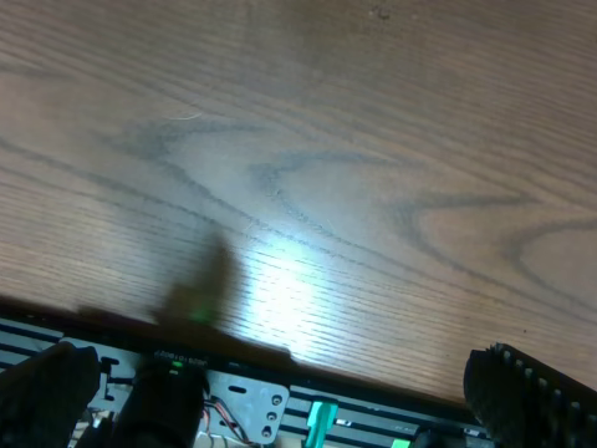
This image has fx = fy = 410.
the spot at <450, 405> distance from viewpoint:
38.5 centimeters
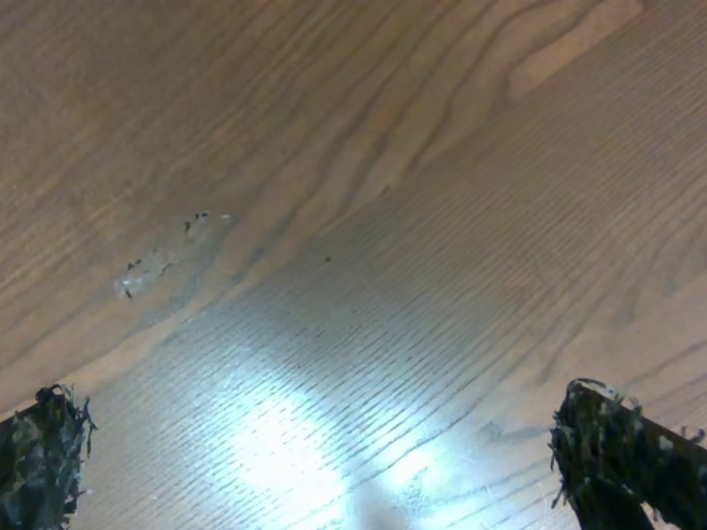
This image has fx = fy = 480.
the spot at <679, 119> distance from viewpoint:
33.9 centimeters
